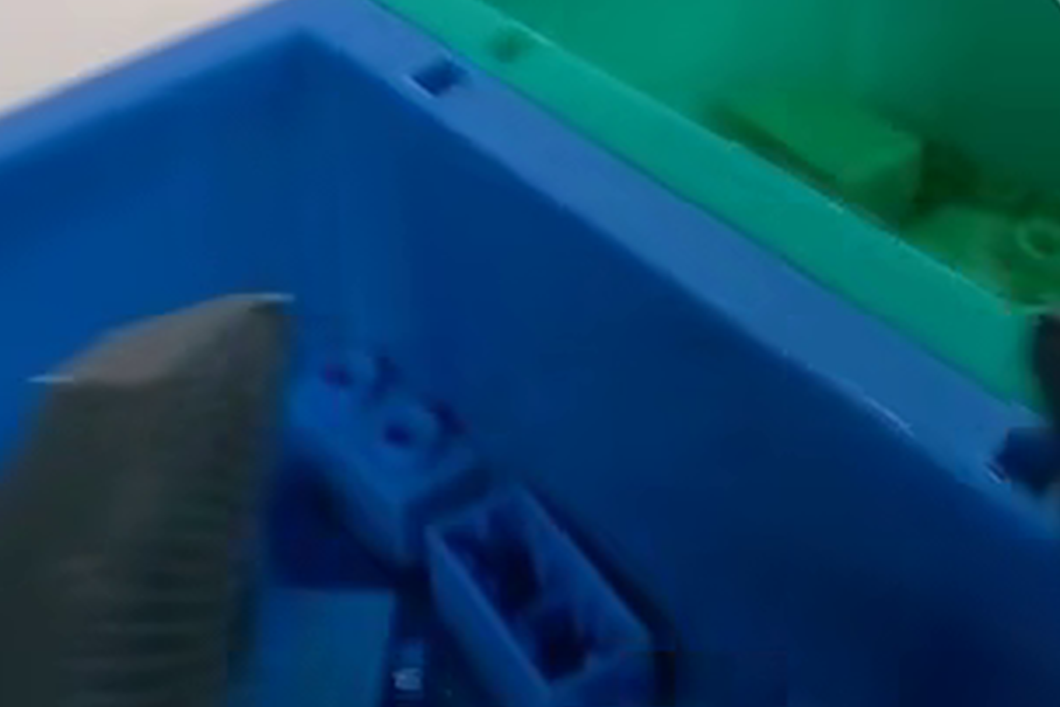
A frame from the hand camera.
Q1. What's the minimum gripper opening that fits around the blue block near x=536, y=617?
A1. Maybe 0.9 in.

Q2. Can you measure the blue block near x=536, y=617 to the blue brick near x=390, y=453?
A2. Estimated: 1.3 in.

